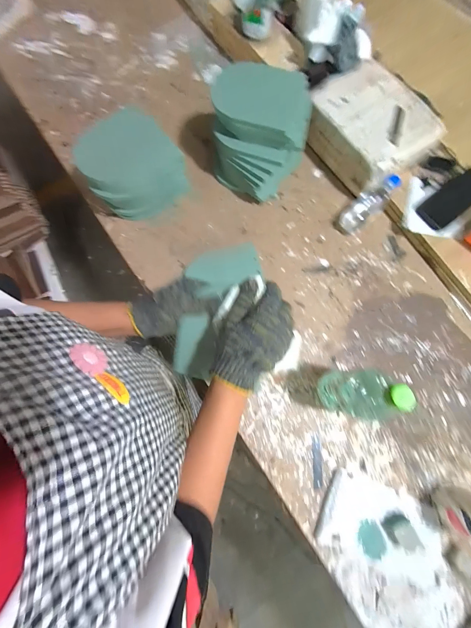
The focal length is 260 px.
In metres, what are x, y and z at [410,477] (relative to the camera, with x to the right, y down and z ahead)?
(0.337, 0.314, 0.495)

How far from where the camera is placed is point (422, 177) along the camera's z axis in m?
0.588

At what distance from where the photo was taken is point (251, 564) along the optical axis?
1.207 meters

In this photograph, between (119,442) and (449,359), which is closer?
(119,442)

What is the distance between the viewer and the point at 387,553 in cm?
46.4

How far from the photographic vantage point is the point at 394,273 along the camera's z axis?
58.6 centimetres

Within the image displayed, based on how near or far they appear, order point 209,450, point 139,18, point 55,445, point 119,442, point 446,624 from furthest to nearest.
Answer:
point 139,18 → point 446,624 → point 209,450 → point 119,442 → point 55,445

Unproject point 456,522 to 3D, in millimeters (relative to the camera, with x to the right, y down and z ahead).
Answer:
(382, 359, 444)

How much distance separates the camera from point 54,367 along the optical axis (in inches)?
8.94

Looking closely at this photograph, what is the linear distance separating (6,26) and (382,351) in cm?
136.1

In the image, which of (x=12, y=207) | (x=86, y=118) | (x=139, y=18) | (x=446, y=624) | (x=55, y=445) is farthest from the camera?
(x=12, y=207)

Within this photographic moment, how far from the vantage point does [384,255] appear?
0.603 m

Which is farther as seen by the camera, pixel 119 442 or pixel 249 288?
pixel 249 288

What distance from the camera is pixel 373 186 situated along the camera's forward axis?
1.862 feet

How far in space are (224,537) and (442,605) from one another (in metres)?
1.056

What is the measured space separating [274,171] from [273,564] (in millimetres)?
1568

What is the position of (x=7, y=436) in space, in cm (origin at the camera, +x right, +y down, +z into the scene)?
(-13.5, 7.2, 15.3)

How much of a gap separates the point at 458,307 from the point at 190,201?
643mm

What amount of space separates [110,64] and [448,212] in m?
0.989

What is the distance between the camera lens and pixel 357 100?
57.3 cm

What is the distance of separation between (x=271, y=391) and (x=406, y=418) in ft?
0.897

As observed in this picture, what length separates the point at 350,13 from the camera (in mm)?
545

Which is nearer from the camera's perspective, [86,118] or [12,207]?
[86,118]
